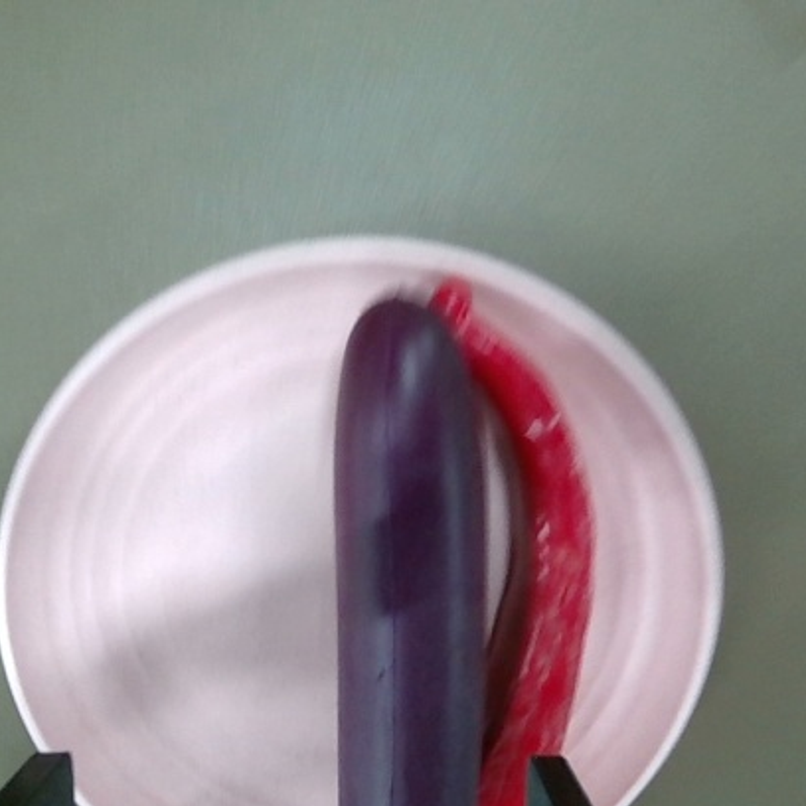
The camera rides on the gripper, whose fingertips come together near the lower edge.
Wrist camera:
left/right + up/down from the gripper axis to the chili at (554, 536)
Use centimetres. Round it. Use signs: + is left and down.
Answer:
-7, -4
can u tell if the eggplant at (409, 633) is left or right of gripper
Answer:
right
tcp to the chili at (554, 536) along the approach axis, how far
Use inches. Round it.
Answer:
2
